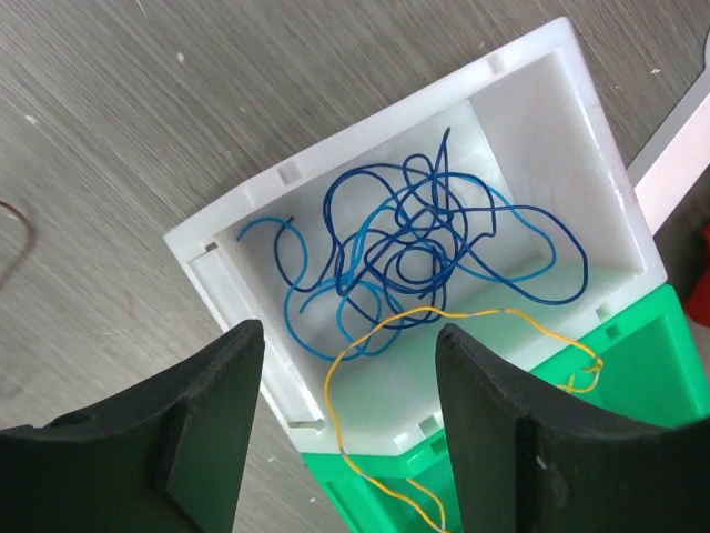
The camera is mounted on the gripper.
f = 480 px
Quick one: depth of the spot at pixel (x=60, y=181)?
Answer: 8.8 inches.
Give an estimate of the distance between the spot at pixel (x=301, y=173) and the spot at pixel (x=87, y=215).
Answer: Estimated: 4.9 inches.
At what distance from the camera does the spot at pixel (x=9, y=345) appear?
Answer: That's 8.9 inches.
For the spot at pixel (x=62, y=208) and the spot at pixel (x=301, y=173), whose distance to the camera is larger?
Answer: Looks like the spot at pixel (x=62, y=208).
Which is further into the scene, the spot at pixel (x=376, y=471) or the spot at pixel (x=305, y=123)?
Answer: The spot at pixel (x=305, y=123), by depth.
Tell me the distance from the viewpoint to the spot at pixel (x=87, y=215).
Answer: It's about 9.0 inches away.
